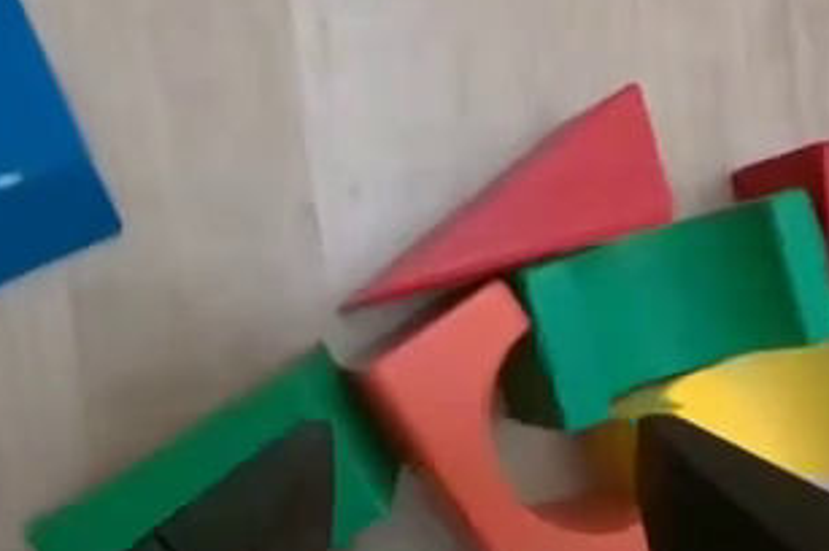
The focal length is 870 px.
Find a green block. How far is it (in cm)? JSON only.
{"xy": [706, 290], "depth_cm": 16.3}
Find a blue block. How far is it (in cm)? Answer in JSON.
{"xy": [4, 195], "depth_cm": 13.9}
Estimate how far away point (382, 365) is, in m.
0.142
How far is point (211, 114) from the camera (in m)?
0.168
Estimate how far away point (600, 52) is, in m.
0.187
